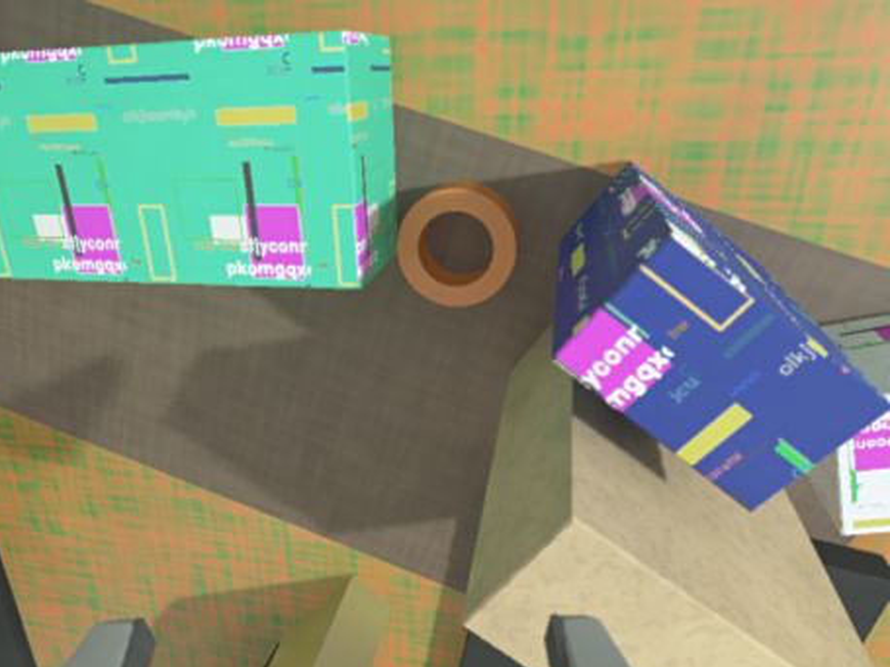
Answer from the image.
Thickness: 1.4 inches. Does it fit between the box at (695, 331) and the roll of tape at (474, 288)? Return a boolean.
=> False
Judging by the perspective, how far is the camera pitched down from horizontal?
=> 67 deg.
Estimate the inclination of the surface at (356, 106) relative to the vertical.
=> 2 deg.
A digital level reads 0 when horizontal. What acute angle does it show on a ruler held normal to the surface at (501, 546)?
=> 0 deg.
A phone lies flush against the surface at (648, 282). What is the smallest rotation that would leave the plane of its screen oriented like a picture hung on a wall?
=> 89 deg.
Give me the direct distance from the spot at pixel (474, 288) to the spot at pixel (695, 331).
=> 5.2 inches.
